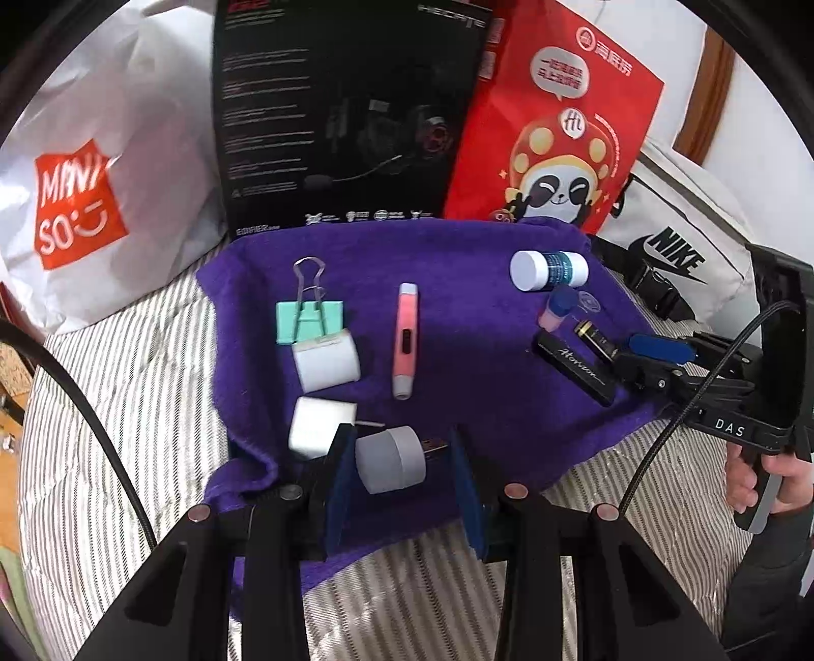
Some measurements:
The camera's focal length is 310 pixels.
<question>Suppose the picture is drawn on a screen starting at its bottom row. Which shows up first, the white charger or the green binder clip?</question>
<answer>the white charger</answer>
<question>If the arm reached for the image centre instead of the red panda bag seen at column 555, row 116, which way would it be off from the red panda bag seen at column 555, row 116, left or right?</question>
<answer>left</answer>
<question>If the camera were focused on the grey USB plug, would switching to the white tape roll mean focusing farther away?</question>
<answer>yes</answer>
